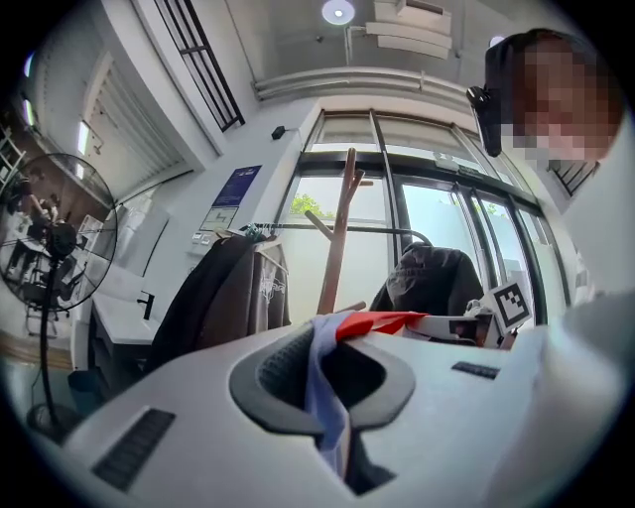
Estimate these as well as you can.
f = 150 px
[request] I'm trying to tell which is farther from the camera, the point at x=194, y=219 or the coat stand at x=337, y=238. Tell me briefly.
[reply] My answer is the point at x=194, y=219.
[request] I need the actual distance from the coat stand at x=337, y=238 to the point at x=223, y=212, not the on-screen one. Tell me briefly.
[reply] About 0.956 meters, straight-line.
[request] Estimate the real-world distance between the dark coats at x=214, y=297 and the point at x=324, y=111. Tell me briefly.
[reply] Estimated: 3.471 meters.
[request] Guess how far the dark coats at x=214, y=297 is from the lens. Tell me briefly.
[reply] Roughly 0.400 meters from the viewpoint.
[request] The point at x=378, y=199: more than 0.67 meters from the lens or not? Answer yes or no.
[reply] Yes.
